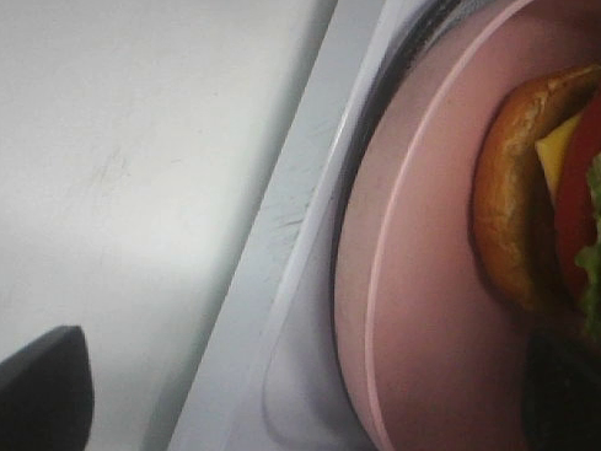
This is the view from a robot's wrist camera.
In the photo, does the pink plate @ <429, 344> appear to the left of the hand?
No.
